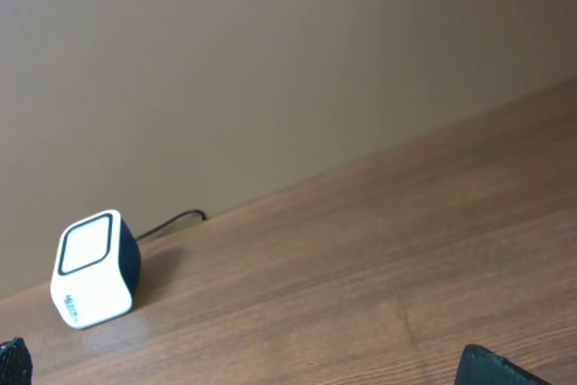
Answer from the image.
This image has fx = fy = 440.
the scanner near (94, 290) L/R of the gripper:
left
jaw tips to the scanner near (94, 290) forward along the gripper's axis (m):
0.336
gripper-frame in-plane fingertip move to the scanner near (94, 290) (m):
0.168 to the left, then 0.224 down
